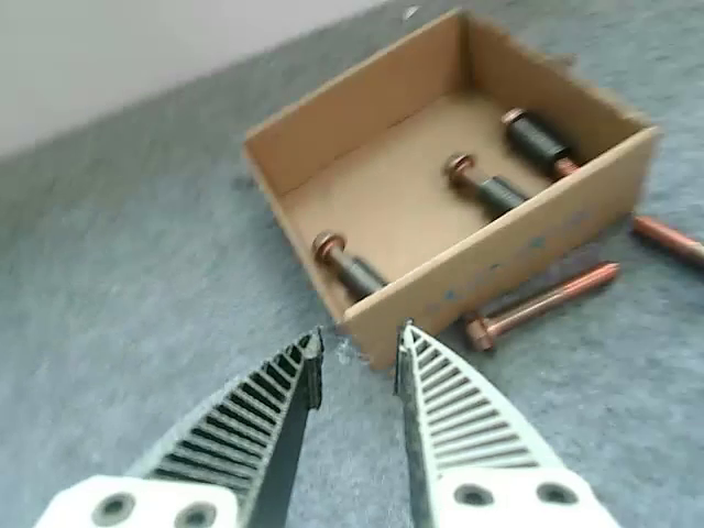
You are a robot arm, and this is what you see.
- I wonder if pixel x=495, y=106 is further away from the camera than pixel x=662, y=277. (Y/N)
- Y
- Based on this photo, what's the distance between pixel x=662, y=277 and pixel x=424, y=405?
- 7.0 inches
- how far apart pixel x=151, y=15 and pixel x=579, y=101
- 13.8 inches
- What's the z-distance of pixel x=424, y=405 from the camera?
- 3.9 inches
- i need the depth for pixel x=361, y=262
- 10.3 inches
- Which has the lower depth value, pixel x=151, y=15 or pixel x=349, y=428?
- pixel x=349, y=428
